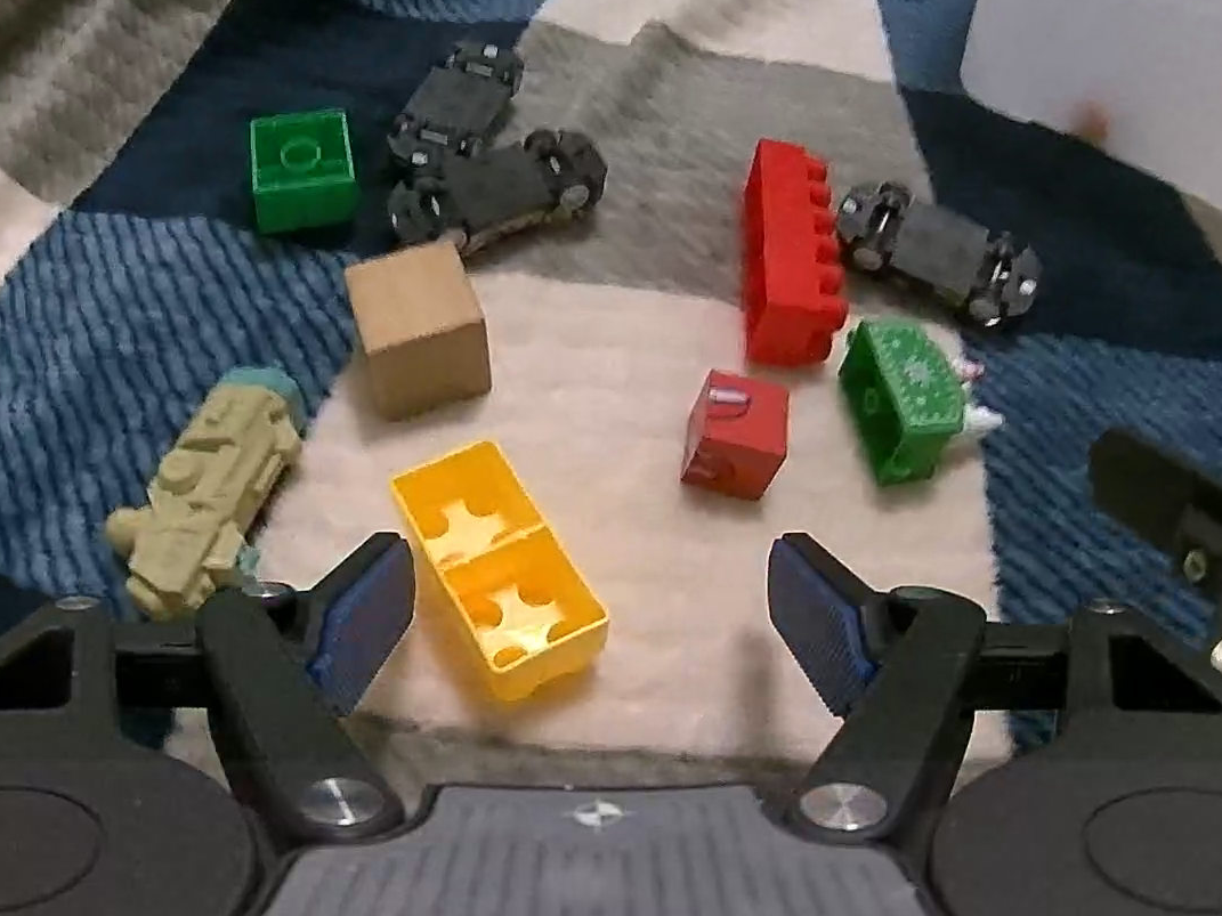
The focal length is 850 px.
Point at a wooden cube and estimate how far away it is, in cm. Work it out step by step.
Pixel: (420, 330)
Opposite edges: (397, 251), (434, 409)
Span in pixels = sqrt((434 - 397)**2 + (409 - 251)**2) = 162 px
Actual span ~ 4.1 cm
Distance = focal length * actual span / span in pixels = 850 * 4.1 / 162 = 21.5 cm
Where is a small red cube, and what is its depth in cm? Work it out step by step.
Pixel: (735, 435)
Opposite edges: (723, 495), (751, 377)
Span in pixels = sqrt((751 - 723)**2 + (495 - 377)**2) = 121 px
Actual span ~ 2.8 cm
Distance = focal length * actual span / span in pixels = 850 * 2.8 / 121 = 19.7 cm
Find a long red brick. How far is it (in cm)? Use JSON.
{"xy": [790, 256], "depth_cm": 22.5}
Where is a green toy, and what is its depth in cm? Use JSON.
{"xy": [905, 398], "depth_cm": 19.4}
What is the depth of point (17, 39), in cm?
28.9
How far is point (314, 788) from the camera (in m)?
0.062
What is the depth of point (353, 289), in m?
0.206
